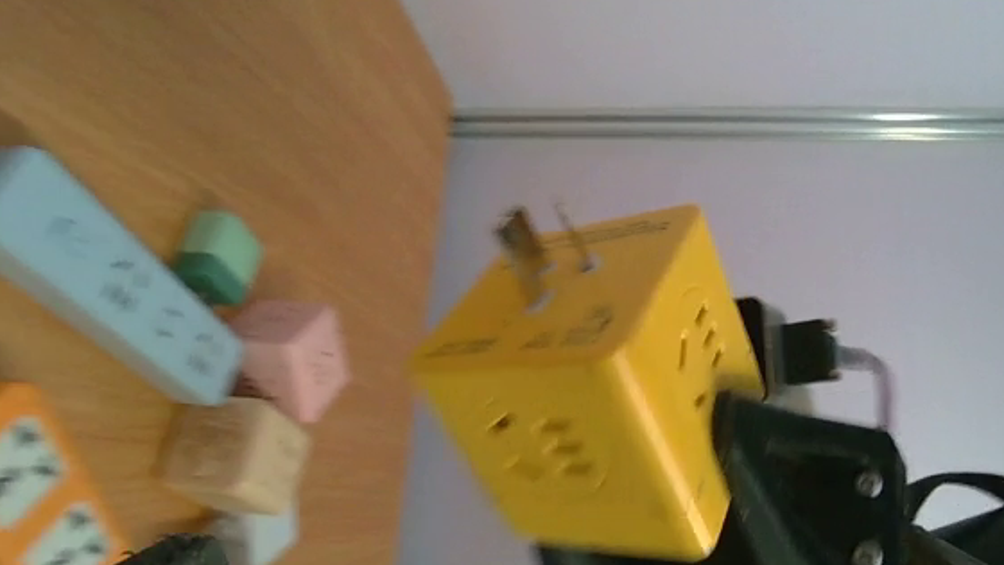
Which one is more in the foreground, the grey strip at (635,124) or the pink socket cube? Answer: The pink socket cube.
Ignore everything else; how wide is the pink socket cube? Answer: 0.068 m.
